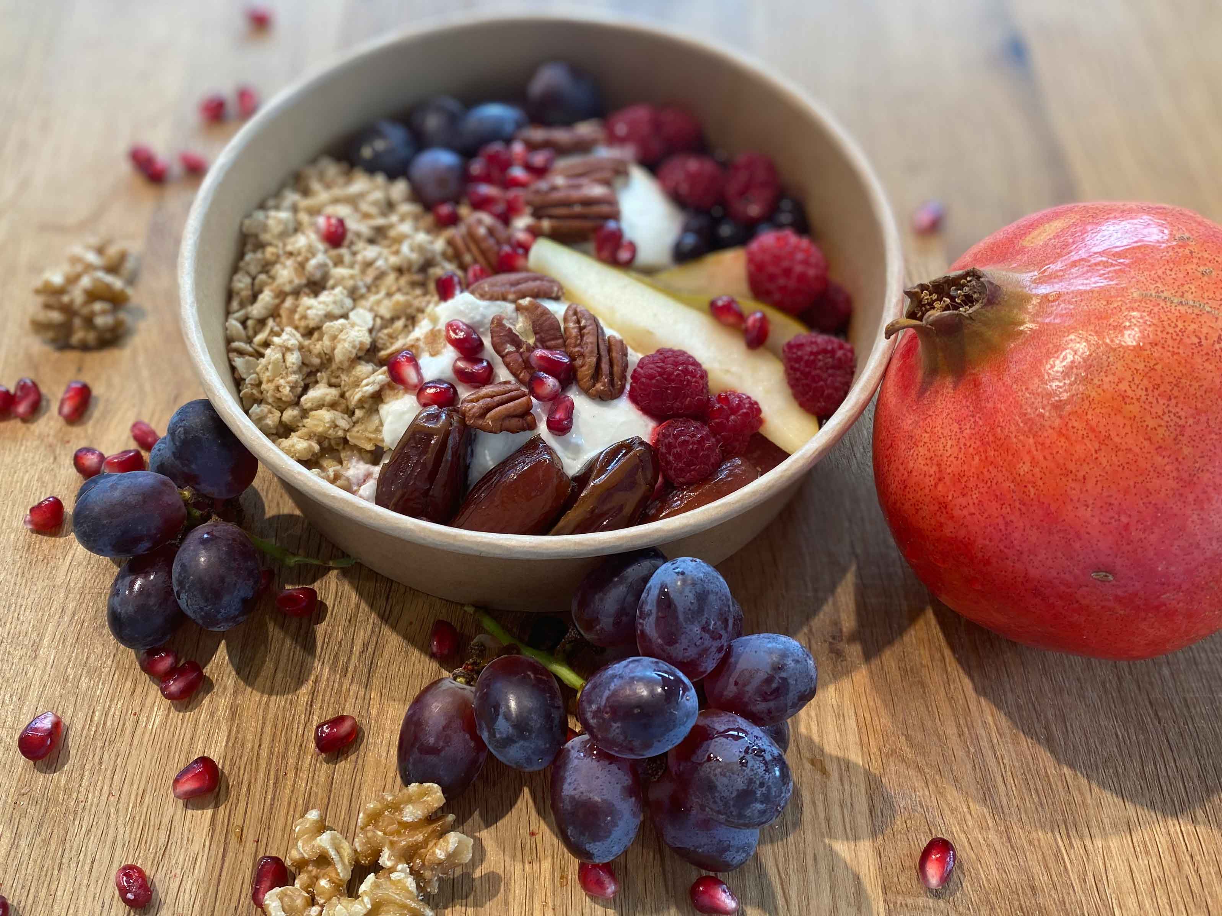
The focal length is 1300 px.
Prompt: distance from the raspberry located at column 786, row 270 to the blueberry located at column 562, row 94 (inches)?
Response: 3.2 inches

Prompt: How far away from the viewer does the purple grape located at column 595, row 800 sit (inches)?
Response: 9.2 inches

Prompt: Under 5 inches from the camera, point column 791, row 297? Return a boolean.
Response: false

